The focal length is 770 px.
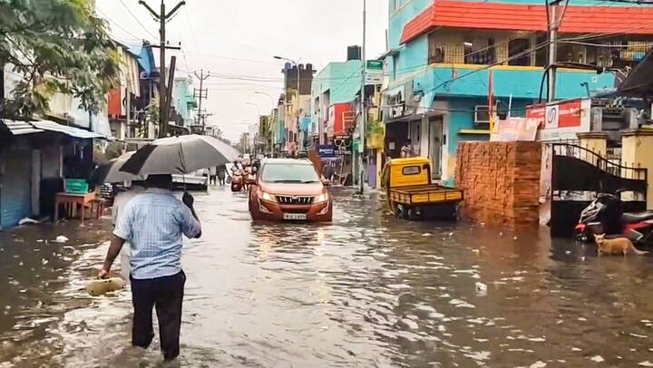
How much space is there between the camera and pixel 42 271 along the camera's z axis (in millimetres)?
11461

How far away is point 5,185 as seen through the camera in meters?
17.4

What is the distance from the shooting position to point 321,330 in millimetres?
7754

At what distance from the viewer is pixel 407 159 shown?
82.2 feet

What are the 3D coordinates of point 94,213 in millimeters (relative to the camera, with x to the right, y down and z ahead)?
(-6367, 810, 21125)

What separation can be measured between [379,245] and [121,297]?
23.6 feet

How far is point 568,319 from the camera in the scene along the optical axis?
27.4 ft

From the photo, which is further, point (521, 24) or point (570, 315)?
point (521, 24)

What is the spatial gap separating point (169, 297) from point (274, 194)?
13.1 metres

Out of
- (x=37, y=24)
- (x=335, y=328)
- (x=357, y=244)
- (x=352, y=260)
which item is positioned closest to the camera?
(x=335, y=328)

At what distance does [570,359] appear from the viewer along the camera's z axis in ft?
21.9

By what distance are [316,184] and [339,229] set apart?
2073 millimetres

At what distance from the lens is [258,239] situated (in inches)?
628

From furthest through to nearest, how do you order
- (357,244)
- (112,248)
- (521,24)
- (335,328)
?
(521,24) > (357,244) > (335,328) > (112,248)

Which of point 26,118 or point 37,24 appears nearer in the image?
point 37,24

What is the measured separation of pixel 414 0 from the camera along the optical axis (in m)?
37.8

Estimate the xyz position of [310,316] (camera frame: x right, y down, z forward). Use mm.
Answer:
(-174, 1454, 8414)

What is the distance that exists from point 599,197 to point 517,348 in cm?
1010

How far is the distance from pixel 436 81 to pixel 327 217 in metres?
15.6

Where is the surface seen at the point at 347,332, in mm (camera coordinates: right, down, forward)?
(214, 1486, 7707)

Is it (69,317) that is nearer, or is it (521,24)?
(69,317)

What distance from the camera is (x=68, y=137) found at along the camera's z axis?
19.6 meters

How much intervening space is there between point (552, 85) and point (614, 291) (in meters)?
15.1
